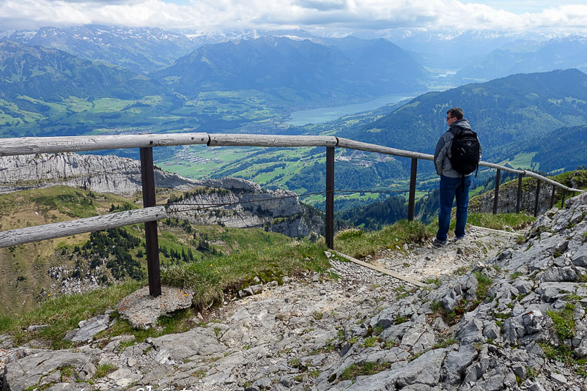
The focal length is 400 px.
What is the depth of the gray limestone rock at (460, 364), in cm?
319.5
